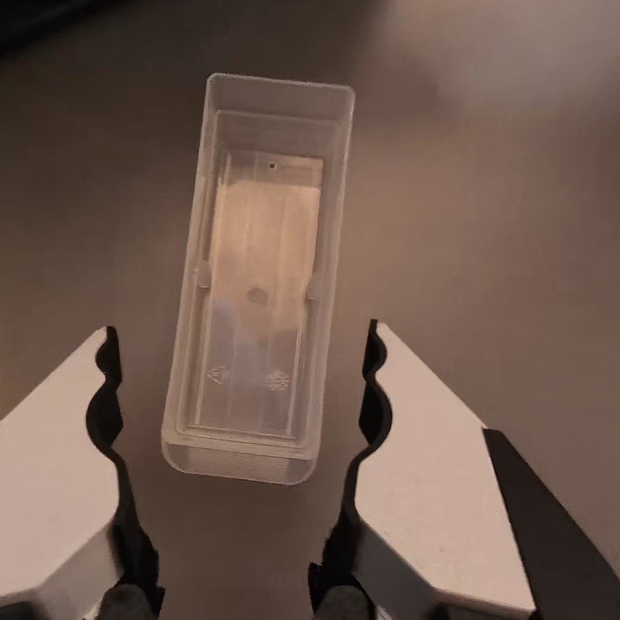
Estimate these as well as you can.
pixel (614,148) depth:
0.236 m
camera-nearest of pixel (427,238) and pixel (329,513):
Pixel (329,513)
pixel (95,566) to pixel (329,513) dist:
0.137 m
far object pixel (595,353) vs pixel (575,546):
Pixel (595,353)
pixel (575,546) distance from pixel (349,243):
0.155 m
